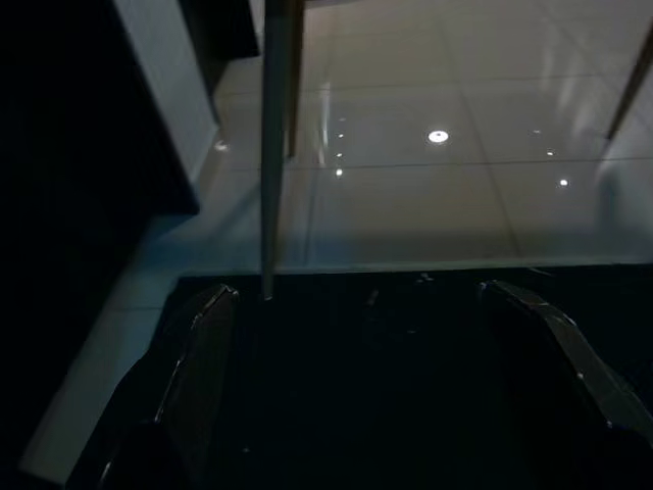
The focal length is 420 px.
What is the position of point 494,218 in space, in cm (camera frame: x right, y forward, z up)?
(44.4, 113.2, 7.1)

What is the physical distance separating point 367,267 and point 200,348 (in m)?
0.97

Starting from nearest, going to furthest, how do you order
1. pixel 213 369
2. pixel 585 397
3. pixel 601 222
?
pixel 585 397 → pixel 213 369 → pixel 601 222

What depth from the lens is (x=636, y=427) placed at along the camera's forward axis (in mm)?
62

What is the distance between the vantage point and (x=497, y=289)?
0.10m

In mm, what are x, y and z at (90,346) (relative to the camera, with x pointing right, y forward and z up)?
(-545, 936, -230)

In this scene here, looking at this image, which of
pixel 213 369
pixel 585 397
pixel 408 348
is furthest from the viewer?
pixel 408 348

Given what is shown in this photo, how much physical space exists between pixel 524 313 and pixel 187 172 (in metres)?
1.16

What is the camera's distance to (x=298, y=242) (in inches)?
43.91

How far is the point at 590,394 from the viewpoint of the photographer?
0.221 ft

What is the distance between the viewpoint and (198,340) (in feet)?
0.27

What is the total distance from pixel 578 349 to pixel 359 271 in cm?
96.6

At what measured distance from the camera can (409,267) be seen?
103.5 cm

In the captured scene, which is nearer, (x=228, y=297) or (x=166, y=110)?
(x=228, y=297)

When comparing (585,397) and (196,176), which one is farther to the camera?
(196,176)

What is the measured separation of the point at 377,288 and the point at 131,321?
0.59 metres

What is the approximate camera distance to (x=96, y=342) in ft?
3.10

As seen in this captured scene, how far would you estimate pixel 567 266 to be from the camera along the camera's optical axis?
100.8cm

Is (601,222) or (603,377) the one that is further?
(601,222)

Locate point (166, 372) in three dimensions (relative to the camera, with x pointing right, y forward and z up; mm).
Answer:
(-29, 74, -23)

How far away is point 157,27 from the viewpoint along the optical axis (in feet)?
3.22

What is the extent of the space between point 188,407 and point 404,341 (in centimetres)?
86.6
